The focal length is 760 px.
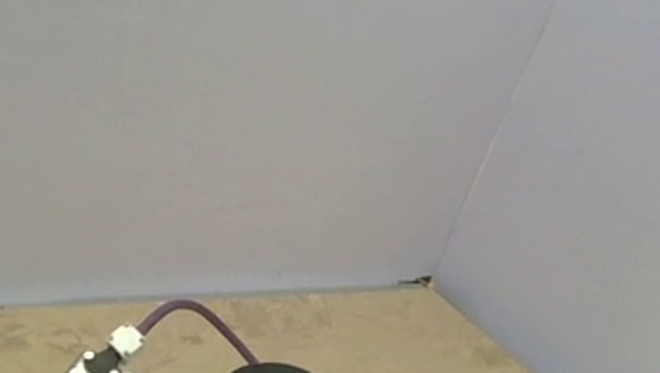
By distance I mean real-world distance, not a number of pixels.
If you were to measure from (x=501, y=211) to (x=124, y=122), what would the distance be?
0.519m

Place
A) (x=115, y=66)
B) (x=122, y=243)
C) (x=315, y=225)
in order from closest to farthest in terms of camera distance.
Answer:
(x=115, y=66)
(x=122, y=243)
(x=315, y=225)

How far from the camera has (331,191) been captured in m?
0.918

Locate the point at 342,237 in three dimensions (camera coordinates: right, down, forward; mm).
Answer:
(13, 66, 966)

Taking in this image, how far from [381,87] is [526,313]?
13.36 inches

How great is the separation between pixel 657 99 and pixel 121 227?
1.917 ft

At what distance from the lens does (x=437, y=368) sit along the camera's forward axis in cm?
86.2

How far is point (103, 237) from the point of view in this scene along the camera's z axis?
2.499ft

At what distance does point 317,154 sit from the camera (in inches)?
34.58

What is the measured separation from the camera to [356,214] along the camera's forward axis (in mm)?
959

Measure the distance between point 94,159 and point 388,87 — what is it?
349mm

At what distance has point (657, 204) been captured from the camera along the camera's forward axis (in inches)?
33.99

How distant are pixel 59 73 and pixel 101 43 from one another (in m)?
0.046

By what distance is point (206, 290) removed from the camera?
0.873 metres

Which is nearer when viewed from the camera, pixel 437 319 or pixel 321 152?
pixel 321 152

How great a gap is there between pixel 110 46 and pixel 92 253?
214mm

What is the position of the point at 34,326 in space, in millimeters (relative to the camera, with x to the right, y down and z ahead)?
(-280, 131, 683)

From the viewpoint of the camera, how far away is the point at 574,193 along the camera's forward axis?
0.943m

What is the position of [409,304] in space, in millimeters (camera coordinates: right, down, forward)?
(99, 153, 986)

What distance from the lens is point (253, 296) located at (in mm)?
876

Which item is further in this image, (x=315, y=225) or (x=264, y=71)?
(x=315, y=225)

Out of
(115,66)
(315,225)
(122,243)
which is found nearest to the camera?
(115,66)
